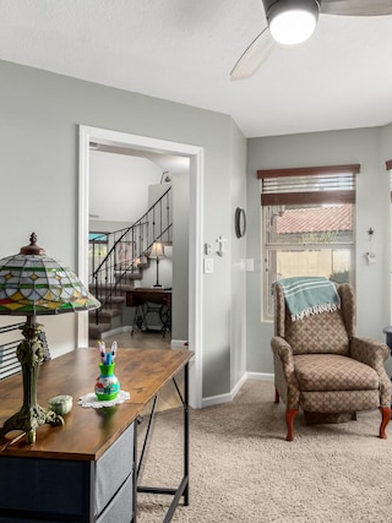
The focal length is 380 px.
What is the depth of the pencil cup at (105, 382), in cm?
129.3
